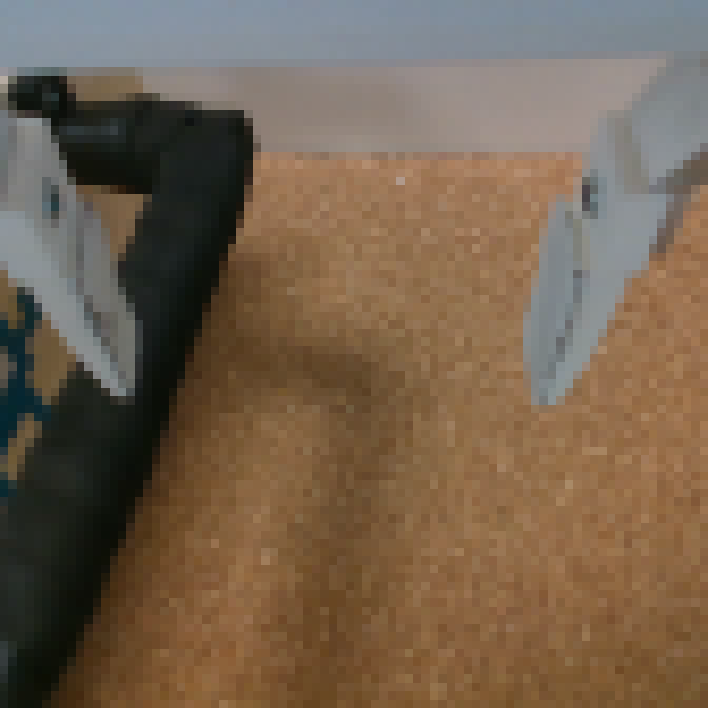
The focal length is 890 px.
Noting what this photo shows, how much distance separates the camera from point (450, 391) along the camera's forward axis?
0.425 m

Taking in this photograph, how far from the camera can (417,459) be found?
406 mm

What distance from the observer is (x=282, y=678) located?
357mm

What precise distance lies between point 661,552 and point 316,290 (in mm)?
216

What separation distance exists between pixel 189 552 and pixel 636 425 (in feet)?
0.681

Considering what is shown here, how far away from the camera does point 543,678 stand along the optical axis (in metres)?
0.343

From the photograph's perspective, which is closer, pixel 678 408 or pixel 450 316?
pixel 678 408

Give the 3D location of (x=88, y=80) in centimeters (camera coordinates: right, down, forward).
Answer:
(-13.3, -13.4, 43.4)

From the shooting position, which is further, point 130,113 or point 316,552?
point 316,552

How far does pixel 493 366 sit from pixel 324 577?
13.0cm

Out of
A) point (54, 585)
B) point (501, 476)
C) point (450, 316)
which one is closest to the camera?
point (54, 585)

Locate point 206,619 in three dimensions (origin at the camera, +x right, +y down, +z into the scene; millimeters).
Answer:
(-66, 112, 375)

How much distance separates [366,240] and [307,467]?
0.143 metres

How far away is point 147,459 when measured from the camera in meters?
0.249

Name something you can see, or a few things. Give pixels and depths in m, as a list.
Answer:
- handle (130, 257): 0.270 m

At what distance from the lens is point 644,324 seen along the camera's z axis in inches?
16.98

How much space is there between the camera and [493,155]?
1.684 ft

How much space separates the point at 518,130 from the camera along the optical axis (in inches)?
19.64
